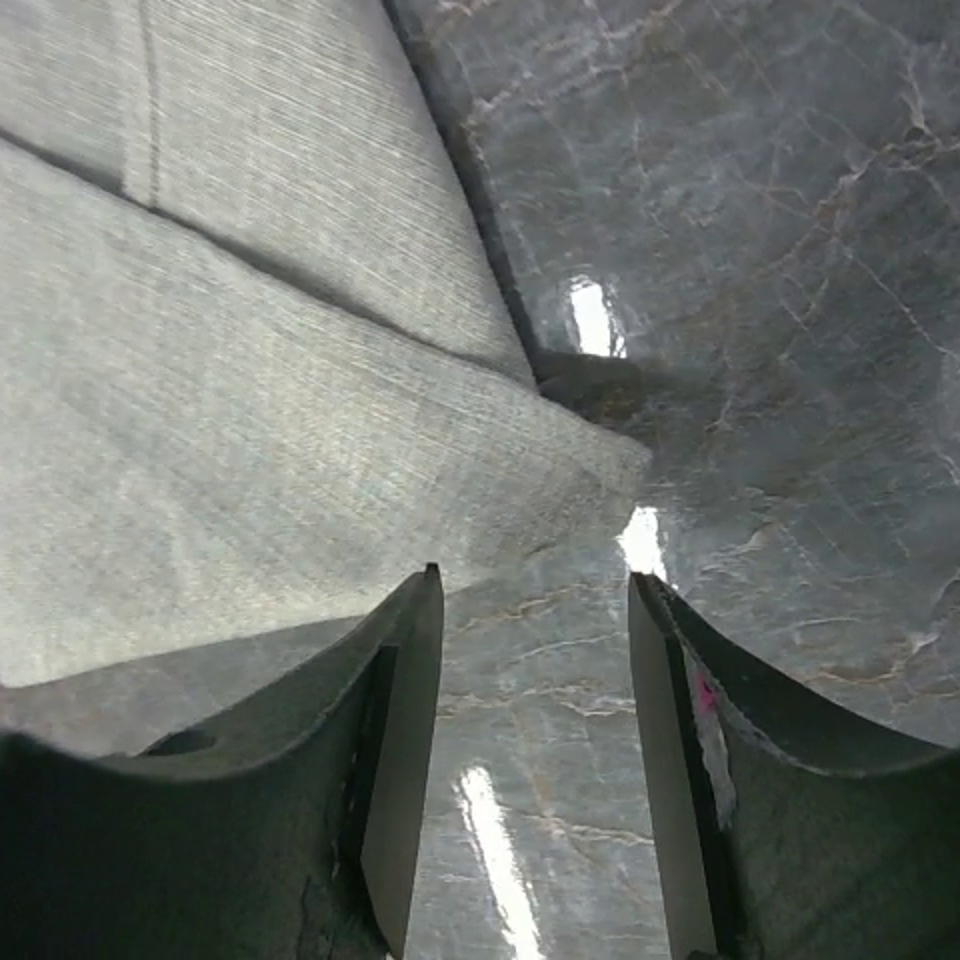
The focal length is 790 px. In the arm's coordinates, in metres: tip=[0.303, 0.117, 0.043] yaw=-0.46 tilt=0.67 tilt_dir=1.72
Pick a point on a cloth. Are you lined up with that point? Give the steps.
Cloth: at (221, 389)
Spot straight below the gripper: (596, 530)
Gap right in the image ~ -0.097 m
Gap up in the image ~ 0.027 m
Image right, in the arm's axes = (cos(yaw), sin(yaw)) = (cos(-0.46), sin(-0.46)) = (0.896, -0.444)
Image up, in the arm's axes = (-sin(yaw), cos(yaw)) = (0.444, 0.896)
Move = gap right * image right + gap up * image up = -0.097 * (0.896, -0.444) + 0.027 * (0.444, 0.896) = (-0.075, 0.067) m
Target = tip + move = (0.303, 0.117) + (-0.075, 0.067) = (0.228, 0.184) m
Length of the move = sqrt((-0.075)**2 + 0.067**2) = 0.101 m
Lined up (within 0.02 m)? 0.101 >= 0.02, so no
